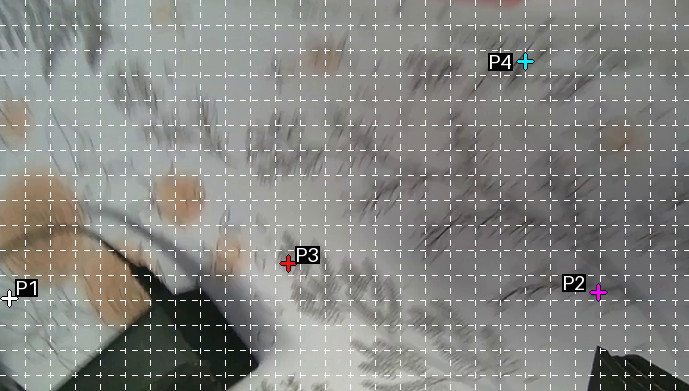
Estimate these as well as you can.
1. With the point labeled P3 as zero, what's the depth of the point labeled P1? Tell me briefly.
28 mm, approximately.
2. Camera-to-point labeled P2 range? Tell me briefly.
Roughly 141 mm from the viewpoint.
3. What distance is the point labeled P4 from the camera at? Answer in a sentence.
I'd estimate 151 mm.
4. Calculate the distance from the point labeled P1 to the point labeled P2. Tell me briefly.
Just about 208 mm.
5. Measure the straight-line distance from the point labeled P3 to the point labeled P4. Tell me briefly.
Looks like 101 mm.
